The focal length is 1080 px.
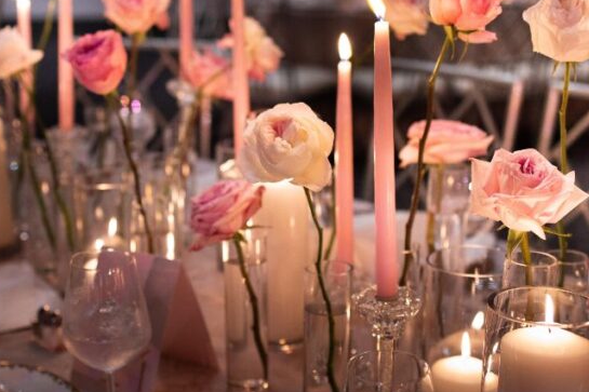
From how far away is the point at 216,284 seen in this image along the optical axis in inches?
69.2

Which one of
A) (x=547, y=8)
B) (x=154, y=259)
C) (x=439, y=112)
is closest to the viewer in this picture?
(x=547, y=8)

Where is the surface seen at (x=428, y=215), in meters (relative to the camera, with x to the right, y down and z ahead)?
(0.19, 0.03, 1.53)

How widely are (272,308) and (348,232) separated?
0.72 ft

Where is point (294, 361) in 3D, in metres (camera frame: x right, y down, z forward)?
(0.00, 0.22, 1.45)

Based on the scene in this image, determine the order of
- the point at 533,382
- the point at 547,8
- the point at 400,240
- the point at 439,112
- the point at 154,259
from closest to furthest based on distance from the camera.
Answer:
1. the point at 533,382
2. the point at 547,8
3. the point at 154,259
4. the point at 400,240
5. the point at 439,112

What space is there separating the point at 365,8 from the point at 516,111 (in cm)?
356

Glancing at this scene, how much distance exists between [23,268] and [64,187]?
19cm

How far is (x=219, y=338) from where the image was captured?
1.54 m

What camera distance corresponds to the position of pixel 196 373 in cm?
141

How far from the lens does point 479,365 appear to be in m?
1.23

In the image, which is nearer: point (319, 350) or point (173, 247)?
point (319, 350)

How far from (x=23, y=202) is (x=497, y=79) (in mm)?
1039

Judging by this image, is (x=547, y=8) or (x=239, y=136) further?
(x=239, y=136)

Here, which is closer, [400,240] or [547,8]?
[547,8]

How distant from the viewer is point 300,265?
1.48 meters

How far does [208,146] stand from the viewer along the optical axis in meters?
2.65

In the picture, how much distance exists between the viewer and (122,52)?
1447 mm

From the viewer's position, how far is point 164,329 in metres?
1.35

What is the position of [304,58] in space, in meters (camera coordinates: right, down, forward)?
(0.05, -0.71, 5.59)

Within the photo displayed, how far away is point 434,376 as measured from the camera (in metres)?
1.23

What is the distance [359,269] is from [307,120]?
1.53 feet

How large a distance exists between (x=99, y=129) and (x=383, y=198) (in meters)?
1.02
